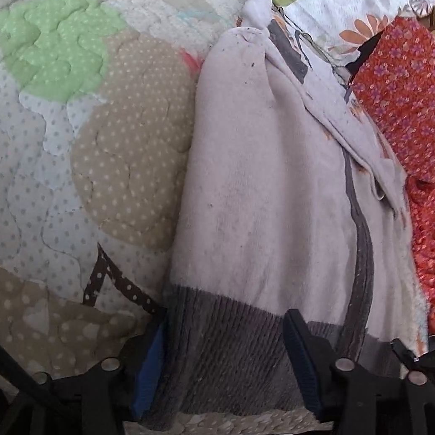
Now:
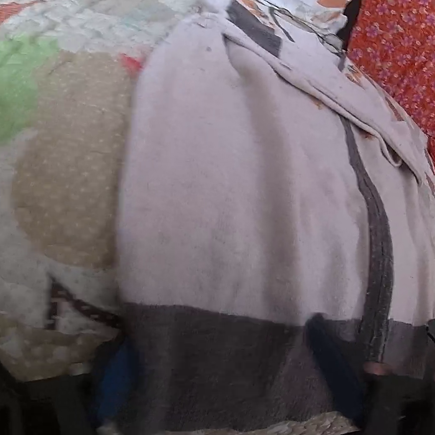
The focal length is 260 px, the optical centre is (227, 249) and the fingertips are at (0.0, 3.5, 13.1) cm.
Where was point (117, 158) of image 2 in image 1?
[178, 149]
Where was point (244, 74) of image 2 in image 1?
[278, 96]
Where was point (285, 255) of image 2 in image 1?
[301, 263]
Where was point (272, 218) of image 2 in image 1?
[292, 231]
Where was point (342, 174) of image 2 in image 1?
[340, 201]
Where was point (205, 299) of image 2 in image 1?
[238, 292]
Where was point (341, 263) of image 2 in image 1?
[336, 277]
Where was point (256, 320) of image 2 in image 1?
[271, 315]
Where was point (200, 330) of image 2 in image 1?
[230, 318]
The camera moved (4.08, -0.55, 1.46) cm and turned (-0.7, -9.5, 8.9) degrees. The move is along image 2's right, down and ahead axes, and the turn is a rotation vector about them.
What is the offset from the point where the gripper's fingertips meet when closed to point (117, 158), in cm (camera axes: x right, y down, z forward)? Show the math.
Same point in image 1: (178, 149)
Lens distortion: too large to triangulate
Estimated depth ≈ 11.1 cm
Right of the camera ≈ -5.3 cm
Down from the camera ≈ -4.4 cm
Offset = (right, down, depth) - fingertips = (-5.3, -4.4, 11.1) - (0.0, 3.5, 13.1) = (-5.3, -7.9, -2.0) cm
Would closing now pinch that exact spot? no
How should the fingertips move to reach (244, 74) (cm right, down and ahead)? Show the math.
Same point in image 1: (278, 96)
Lens distortion: noticeable, but triangulation still works here
Corrected for the turn = (278, 96) rotated by (0.7, 9.5, -8.9) degrees = (299, 76)
Parallax in x = 299 - 244 = 55 px
Pixels from centre = 299 - 227 = 72 px
Depth = (focal length * move right - pixels from centre * move ahead) / parallax = (260 * 4.08 - 72 * 1.46) / 55 = (1060.8 - 105.12) / 55 = 955.68 / 55 = 17.4 cm
Right of the camera ≈ 1.4 cm
Down from the camera ≈ -14.1 cm
Offset = (right, down, depth) - fingertips = (1.4, -14.1, 17.4) - (0.0, 3.5, 13.1) = (1.4, -17.6, 4.3) cm
Would closing now pinch that exact spot? no
